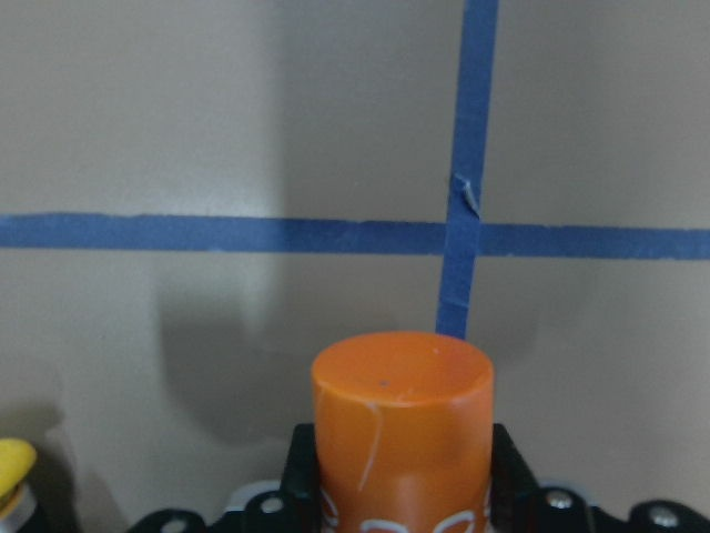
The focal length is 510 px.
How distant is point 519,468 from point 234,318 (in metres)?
0.108

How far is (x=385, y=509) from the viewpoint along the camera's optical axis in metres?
0.124

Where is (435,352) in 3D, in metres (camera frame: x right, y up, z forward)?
(0.021, -0.024, 0.144)

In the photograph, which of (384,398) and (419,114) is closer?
(384,398)

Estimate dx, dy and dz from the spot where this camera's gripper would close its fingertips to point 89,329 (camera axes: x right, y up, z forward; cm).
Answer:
(-10.9, 3.6, 2.4)

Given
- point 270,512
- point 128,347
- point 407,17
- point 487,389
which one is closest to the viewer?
point 270,512

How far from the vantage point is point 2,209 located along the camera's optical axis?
17.3 centimetres

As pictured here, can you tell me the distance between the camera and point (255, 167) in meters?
0.173

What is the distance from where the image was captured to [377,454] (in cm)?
12.2

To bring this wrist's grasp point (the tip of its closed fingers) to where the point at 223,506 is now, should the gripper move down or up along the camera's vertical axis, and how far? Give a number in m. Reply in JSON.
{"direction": "down", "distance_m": 0.037}

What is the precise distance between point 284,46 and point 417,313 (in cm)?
10.2

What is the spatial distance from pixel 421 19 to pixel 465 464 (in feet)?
0.444

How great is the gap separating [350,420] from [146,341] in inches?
3.88

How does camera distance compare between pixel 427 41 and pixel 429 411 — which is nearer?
pixel 429 411

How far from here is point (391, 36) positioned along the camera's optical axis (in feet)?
0.548

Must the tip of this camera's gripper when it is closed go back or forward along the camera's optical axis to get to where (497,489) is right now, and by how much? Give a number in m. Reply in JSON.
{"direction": "back", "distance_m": 0.025}

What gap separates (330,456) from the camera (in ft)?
0.427

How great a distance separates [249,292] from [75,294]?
0.061 metres

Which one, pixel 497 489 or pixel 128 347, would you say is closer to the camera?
pixel 497 489

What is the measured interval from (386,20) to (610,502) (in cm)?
20.9

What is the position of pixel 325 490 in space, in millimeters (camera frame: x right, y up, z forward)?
(-9, -58, 133)

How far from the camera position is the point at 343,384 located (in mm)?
128

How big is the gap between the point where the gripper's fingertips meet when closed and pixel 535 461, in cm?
7.8

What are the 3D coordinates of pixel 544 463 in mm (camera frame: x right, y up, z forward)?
(75, -80, 207)

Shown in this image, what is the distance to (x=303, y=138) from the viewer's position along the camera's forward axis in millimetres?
171

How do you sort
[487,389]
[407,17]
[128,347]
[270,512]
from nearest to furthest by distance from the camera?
[270,512]
[487,389]
[407,17]
[128,347]

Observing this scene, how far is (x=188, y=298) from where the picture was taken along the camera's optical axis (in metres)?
0.185
